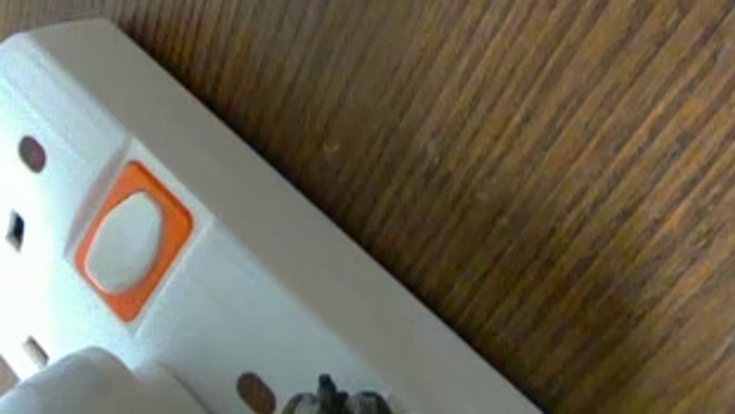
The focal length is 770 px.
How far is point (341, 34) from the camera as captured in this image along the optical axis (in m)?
0.114

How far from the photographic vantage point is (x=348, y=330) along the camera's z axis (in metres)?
0.107

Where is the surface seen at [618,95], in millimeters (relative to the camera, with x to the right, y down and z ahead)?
(30, -14, 94)

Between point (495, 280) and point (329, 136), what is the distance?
0.111 ft

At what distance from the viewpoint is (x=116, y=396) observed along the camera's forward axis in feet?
0.326

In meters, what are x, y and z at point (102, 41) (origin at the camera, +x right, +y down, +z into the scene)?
(-0.047, -0.030, 0.133)

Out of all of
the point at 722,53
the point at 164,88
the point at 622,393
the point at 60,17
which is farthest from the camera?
the point at 60,17

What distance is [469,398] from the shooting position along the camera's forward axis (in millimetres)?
107

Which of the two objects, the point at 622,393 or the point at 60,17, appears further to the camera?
the point at 60,17

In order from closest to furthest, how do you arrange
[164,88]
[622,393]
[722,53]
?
1. [722,53]
2. [622,393]
3. [164,88]

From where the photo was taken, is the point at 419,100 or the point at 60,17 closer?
the point at 419,100

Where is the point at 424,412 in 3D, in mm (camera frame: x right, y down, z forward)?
(7, 26, 101)

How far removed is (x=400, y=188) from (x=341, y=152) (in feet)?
0.038

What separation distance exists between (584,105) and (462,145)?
19mm

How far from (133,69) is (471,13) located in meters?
0.062

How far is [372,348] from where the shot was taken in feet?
0.348

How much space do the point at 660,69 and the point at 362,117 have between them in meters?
0.044

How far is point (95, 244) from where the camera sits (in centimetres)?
12.1

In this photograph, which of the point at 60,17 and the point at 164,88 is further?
the point at 60,17

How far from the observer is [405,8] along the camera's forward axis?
0.107 meters

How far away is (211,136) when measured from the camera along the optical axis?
0.126 m

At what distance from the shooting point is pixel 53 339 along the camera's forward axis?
0.138 meters

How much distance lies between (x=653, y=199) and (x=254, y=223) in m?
0.055
